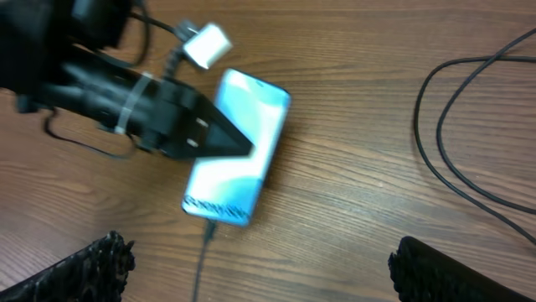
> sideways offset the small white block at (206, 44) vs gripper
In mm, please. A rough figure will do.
Left by 57 mm.
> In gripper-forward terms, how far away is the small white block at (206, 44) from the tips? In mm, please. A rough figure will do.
199 mm.
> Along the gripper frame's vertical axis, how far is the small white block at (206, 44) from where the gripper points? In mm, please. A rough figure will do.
Up by 55 mm.
